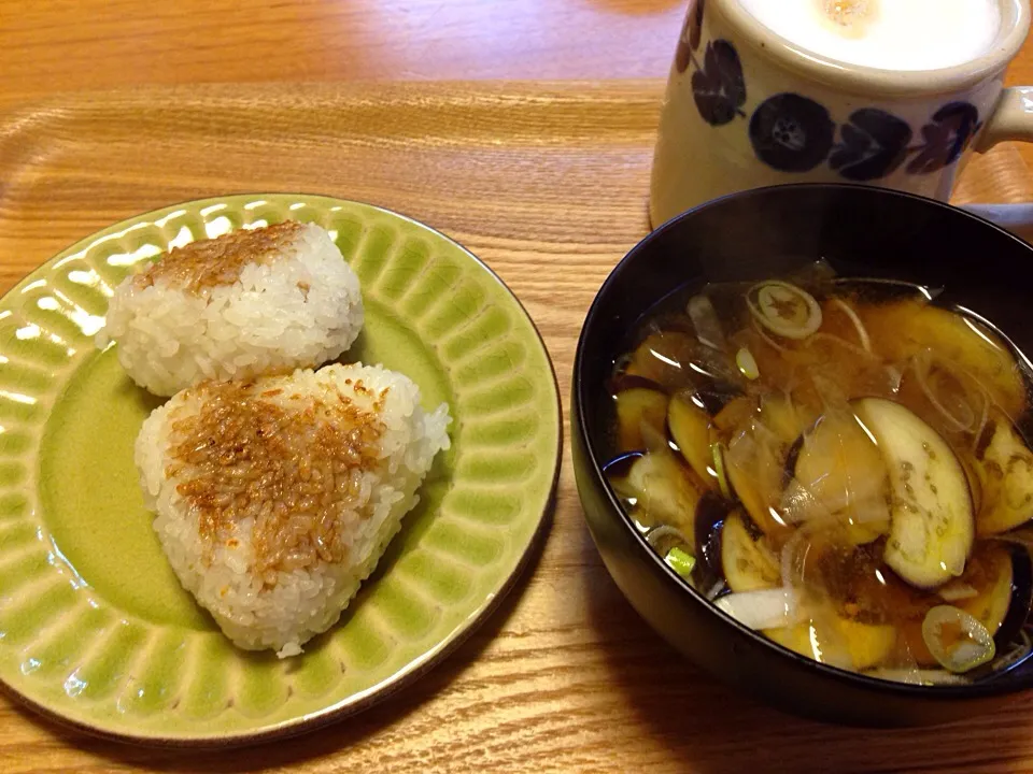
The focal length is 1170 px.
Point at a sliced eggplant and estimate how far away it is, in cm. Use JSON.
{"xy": [920, 495], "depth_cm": 25.9}
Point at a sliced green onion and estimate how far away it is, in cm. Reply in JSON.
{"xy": [784, 309], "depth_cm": 29.7}
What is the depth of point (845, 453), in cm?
26.7
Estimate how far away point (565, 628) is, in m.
0.28
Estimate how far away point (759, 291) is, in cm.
29.8
